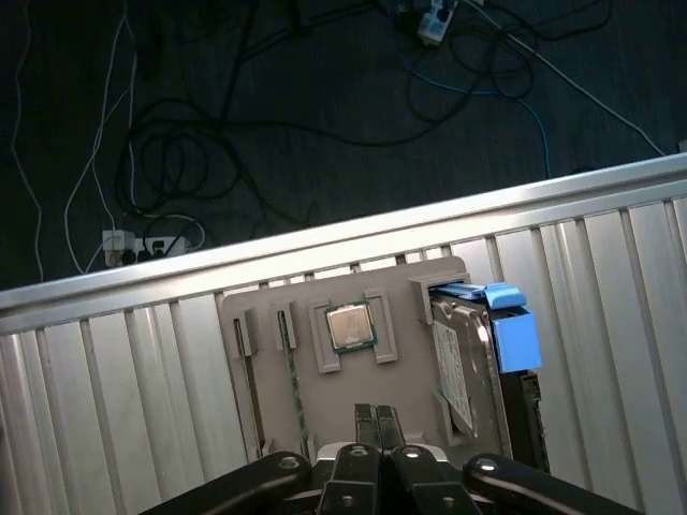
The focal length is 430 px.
Please provide the camera-relative position of the disk as an (x, y, z) triple in cm, using the convention x right, y up, z backward.
[7.2, -6.4, -26.1]
position of the processor chip wrt camera, x right, y up, z backward, units cm?
[0.5, -5.3, -34.6]
